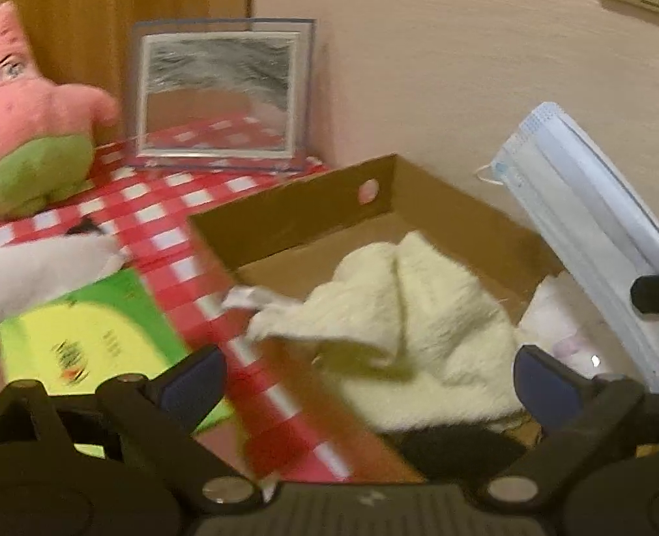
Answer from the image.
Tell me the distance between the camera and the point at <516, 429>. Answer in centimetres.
Roughly 26.3 cm.

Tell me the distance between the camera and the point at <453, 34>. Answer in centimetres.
Roughly 37.0 cm.

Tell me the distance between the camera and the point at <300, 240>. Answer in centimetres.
Roughly 43.9 cm.

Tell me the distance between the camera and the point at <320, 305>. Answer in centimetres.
Roughly 26.8 cm.

